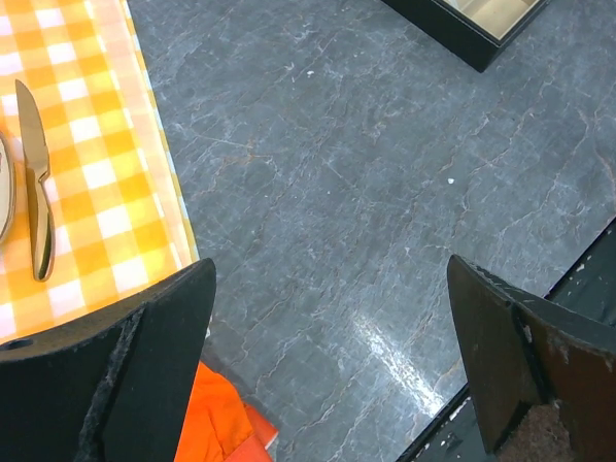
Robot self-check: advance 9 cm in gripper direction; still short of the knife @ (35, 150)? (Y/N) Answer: Y
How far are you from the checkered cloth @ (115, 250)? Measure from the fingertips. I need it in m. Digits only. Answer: 0.277
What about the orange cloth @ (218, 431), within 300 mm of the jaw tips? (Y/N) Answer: Y
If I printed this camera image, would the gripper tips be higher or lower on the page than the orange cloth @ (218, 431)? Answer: higher
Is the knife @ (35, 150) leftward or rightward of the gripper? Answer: left
